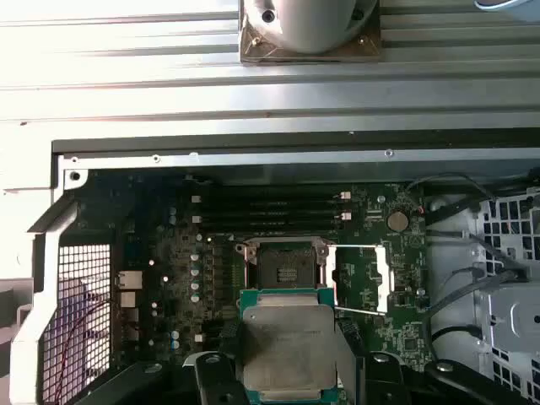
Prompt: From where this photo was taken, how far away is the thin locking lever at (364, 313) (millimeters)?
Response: 334 millimetres

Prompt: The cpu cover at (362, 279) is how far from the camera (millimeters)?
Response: 337 millimetres

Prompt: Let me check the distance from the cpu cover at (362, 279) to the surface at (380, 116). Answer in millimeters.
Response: 179 millimetres

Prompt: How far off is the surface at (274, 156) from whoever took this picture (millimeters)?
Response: 197 millimetres

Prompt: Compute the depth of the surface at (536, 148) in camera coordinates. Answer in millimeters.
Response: 194 millimetres

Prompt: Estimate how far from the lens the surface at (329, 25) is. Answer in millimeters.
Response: 333 millimetres

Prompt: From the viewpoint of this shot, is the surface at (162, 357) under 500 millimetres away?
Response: yes

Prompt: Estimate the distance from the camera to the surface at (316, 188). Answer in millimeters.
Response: 343 millimetres

